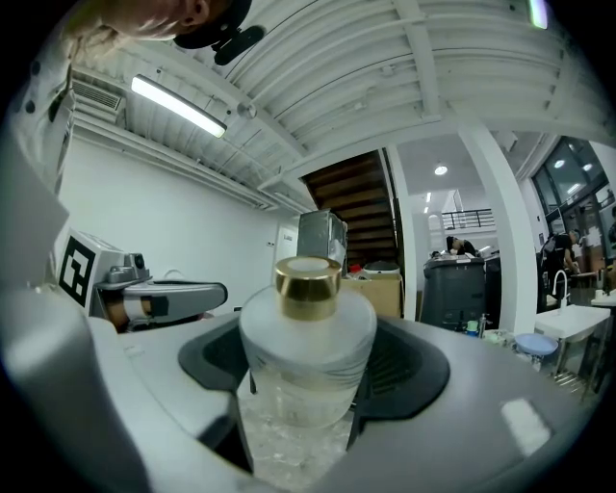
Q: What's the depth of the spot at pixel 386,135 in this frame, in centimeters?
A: Roughly 125.9 centimeters from the viewpoint.
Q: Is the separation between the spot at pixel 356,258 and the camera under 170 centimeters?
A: No
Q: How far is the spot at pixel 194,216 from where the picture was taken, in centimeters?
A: The depth is 207.9 centimeters.
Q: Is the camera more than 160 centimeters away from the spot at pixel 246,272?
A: Yes
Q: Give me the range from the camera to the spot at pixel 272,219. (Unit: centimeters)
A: Estimated at 346.9 centimeters.
